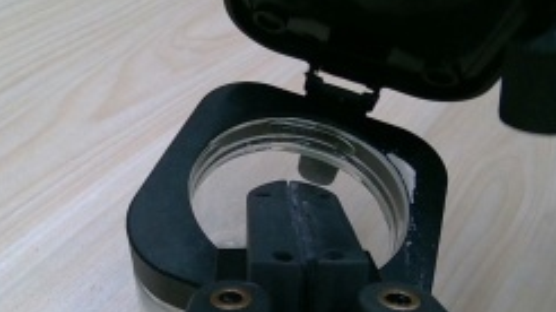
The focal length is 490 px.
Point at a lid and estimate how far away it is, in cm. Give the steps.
Position in the image: (396, 21)
Edges: (240, 27), (543, 27)
Apparent span = 543 - 240 = 303 px
Actual span ≈ 7.2 cm
Depth = focal length · actual span / apparent span = 490 · 7.2 / 303 = 11.6 cm
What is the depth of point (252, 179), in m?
0.134
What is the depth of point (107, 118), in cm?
25.1
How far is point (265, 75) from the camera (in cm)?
28.7
